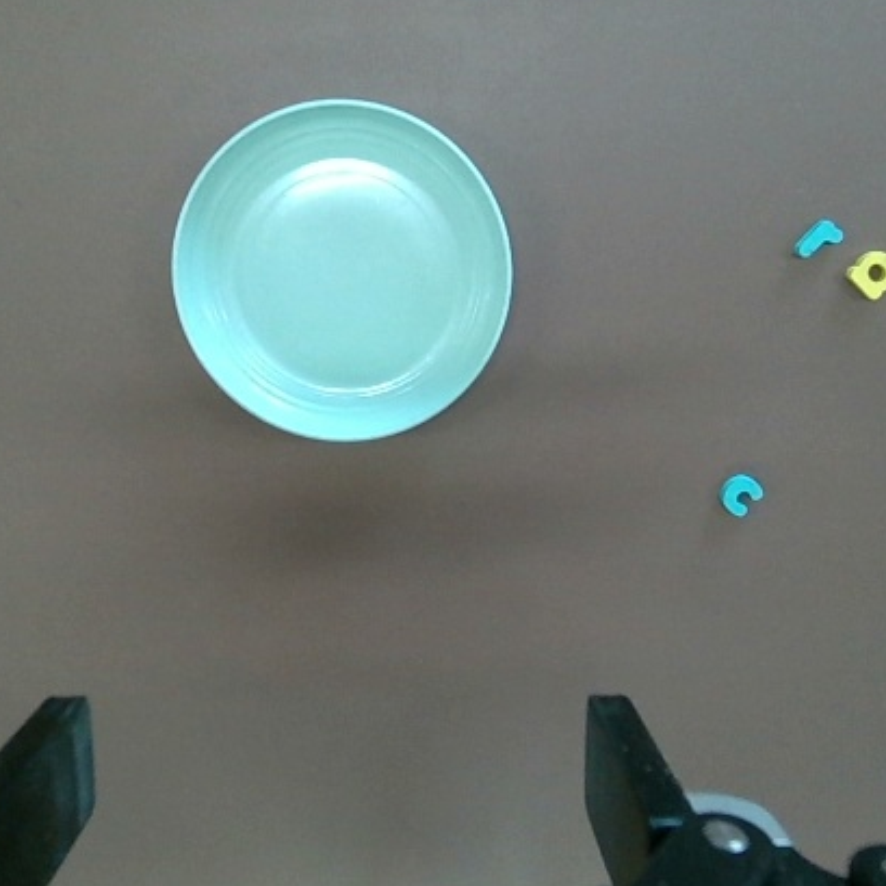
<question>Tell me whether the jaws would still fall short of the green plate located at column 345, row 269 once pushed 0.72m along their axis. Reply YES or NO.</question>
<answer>NO.</answer>
